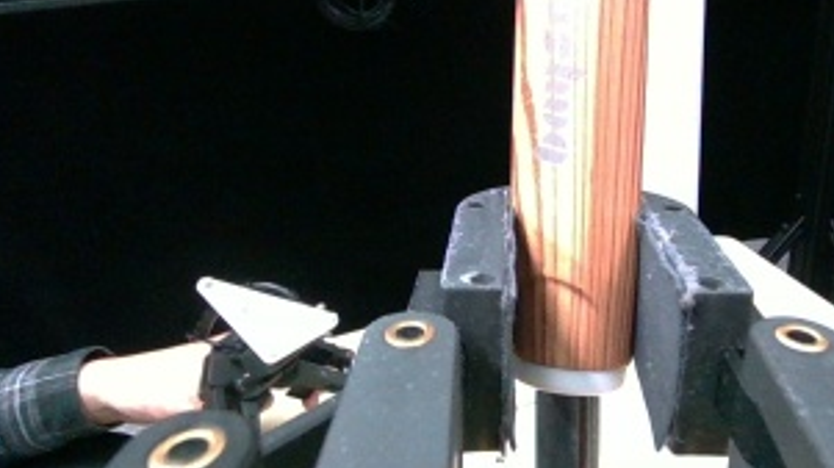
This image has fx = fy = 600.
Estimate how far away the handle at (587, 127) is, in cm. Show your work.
Real size: about 2.0 cm
Edges: (514, 125), (644, 129)
Size in pixels = sqrt((644 - 514)^2 + (129 - 125)^2) = 130 px
Depth = focal length * real size / size in pixels = 600 * 2.0 / 130 = 9.2 cm
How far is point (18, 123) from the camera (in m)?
0.994
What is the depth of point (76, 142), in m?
1.029
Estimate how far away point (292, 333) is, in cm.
41.0
